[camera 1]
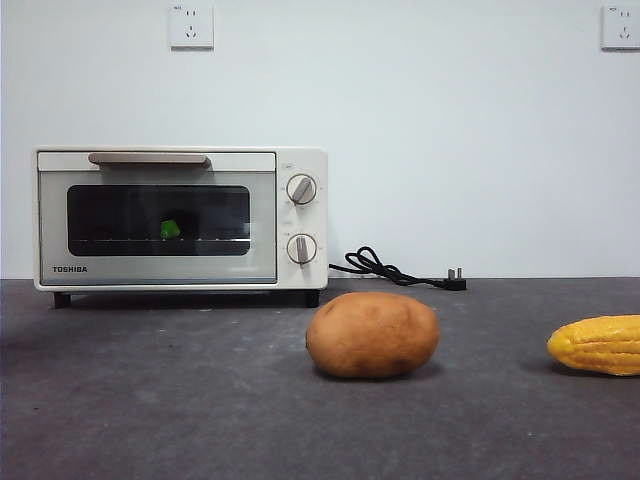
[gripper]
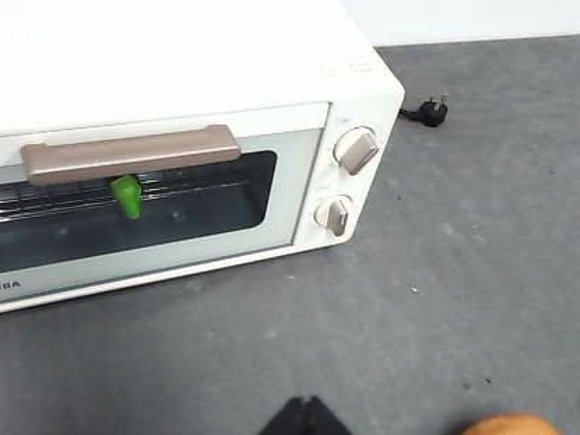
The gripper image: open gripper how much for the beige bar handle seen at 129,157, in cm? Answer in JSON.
{"value_cm": 2.5}
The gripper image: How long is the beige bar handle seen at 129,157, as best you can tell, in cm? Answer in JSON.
{"value_cm": 13.2}
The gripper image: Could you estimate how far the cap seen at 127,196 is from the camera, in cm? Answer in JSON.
{"value_cm": 47.5}
